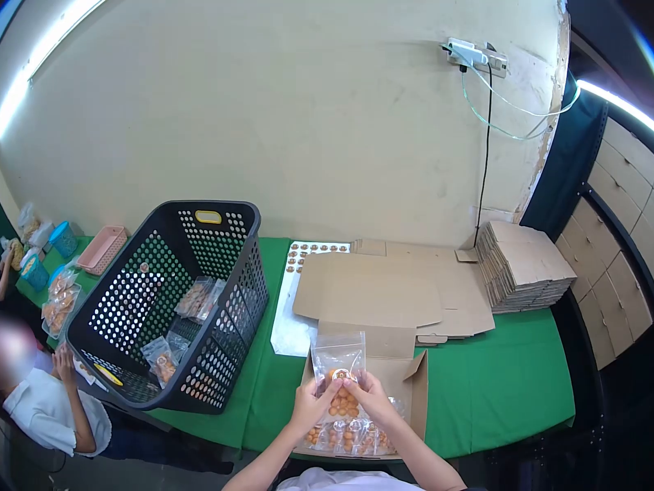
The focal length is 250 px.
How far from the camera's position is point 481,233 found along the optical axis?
911 millimetres

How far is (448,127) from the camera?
64.8 cm

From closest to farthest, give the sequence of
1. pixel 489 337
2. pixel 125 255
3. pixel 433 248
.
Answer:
pixel 125 255 → pixel 489 337 → pixel 433 248

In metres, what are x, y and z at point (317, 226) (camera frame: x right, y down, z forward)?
(-0.038, -0.079, 1.027)

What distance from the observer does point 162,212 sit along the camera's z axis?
0.694 metres

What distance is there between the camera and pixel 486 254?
87.8 centimetres

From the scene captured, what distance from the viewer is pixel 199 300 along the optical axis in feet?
2.553

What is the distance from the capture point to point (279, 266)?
2.995 feet

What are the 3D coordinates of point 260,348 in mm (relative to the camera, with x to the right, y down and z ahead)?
(-200, 314, 704)

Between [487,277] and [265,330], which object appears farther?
[487,277]

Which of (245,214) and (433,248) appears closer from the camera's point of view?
(245,214)

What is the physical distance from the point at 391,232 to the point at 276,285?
1.627 ft

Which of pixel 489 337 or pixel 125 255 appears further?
pixel 489 337

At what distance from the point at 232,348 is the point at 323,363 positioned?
0.261 m

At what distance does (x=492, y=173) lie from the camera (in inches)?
28.48

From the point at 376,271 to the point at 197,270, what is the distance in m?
0.674

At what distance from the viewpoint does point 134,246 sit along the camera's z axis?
0.615 meters

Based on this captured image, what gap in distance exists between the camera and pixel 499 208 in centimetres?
82.7

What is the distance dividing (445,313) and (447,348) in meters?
0.117

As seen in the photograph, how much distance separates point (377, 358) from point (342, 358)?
33.3 centimetres

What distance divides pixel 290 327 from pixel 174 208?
1.793ft

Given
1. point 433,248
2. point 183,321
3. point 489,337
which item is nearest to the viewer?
point 489,337

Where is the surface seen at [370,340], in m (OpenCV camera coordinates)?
(0.136, 0.287, 0.719)
